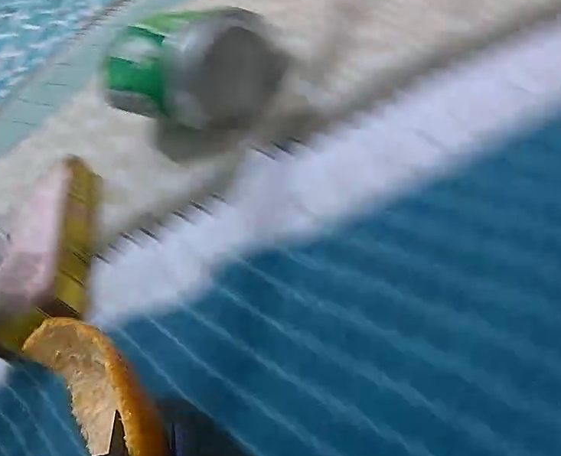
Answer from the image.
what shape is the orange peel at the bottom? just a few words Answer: a curved strip
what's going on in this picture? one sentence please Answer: a blurry, tilted view of a can, a pink and yellow box-like item and a piece of orange peel on blue and pale striped fabric.
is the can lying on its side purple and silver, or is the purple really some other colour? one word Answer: green
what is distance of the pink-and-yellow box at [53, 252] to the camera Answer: 21.3 cm
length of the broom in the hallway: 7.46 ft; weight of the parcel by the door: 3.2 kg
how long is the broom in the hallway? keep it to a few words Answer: 7.46 ft
